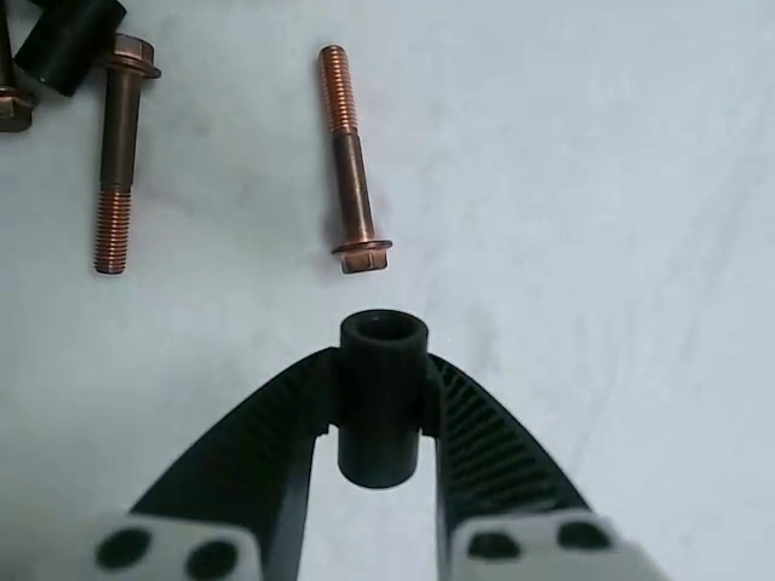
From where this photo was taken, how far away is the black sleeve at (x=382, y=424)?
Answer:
12.8 cm
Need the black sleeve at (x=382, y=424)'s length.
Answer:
4.4 cm
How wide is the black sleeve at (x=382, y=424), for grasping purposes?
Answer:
2.1 cm
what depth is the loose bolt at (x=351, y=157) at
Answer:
18.0 cm
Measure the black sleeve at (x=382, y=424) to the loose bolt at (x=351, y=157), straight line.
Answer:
9.3 cm
